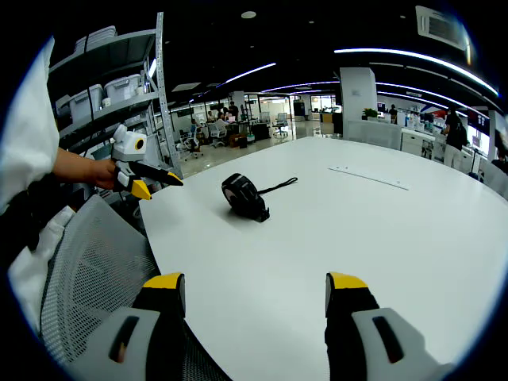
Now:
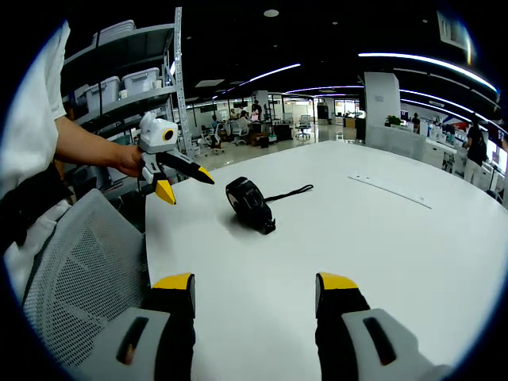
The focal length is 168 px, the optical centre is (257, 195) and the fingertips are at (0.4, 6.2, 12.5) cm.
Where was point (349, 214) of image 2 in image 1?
[334, 200]
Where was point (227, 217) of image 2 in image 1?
[224, 211]
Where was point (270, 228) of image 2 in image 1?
[265, 216]
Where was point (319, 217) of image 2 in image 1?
[307, 205]
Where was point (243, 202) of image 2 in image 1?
[240, 194]
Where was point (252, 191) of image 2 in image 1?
[246, 185]
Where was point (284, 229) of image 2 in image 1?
[277, 217]
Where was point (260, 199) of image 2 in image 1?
[255, 192]
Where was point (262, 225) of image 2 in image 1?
[258, 214]
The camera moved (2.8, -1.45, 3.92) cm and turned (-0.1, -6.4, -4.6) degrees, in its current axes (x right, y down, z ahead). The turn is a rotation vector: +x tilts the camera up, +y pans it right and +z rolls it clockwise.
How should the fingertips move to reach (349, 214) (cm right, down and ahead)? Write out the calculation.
Match in image 1: (334, 200)
Lens distortion: too large to triangulate
Estimated depth ≈ 31.5 cm
Right of the camera ≈ 19.5 cm
Down from the camera ≈ 4.0 cm
From the fingertips = (right, down, depth) − fingertips = (19.5, 4.0, 31.5) − (0.4, 6.2, 12.5) = (19.1, -2.2, 19.0) cm
Would closing now pinch that exact spot? no
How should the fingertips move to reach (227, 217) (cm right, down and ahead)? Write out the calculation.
Match in image 1: (224, 211)
Lens distortion: small
Corrected for the turn = (224, 211) rotated by (0.1, 6.4, 4.6) degrees = (242, 209)
Disparity in x = 242 − 227 = 15 px
Pixels from centre = 242 − 257 = -15 px
Depth = (focal length × move right − pixels from centre × move ahead) / disparity = (168 × 2.8 − (-15) × 3.92) / 15 = (470.4 − (-58.8)) / 15 = 529.2 / 15 = 35.3 cm
Right of the camera = (x − centre x) × depth / focal length = (227 − 257) × 35.3 / 168 = -6.3 cm
Down from the camera = (y − centre y) × depth / focal length = (217 − 195) × 35.3 / 168 = 4.6 cm
From the fingertips = (right, down, depth) − fingertips = (-6.3, 4.6, 35.3) − (0.4, 6.2, 12.5) = (-6.7, -1.6, 22.8) cm
Would closing now pinch that exact spot? no
